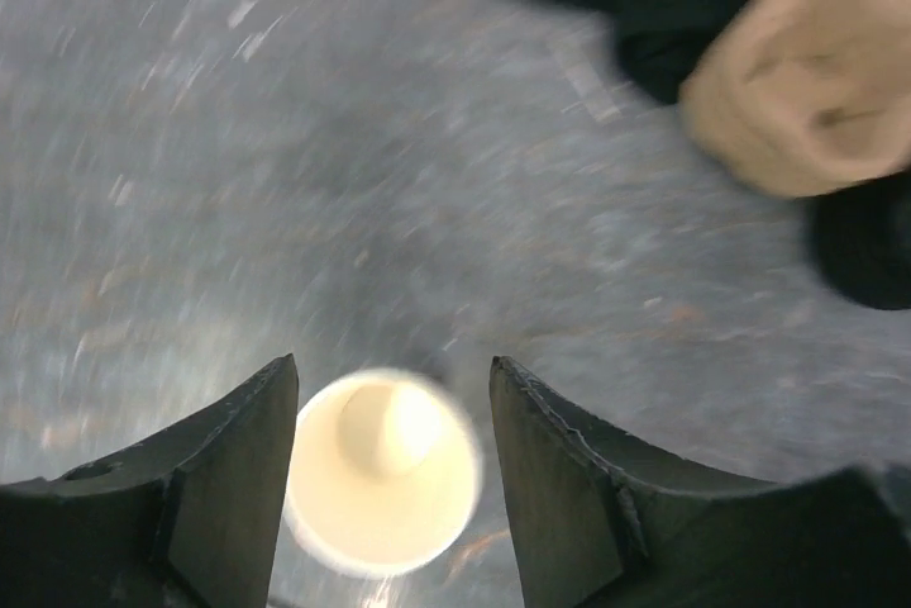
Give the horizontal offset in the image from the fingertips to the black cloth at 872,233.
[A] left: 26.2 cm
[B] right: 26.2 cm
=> B
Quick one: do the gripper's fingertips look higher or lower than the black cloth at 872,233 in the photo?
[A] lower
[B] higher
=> A
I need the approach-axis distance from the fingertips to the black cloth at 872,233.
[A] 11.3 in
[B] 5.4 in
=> B
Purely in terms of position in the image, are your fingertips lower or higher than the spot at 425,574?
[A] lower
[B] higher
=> B
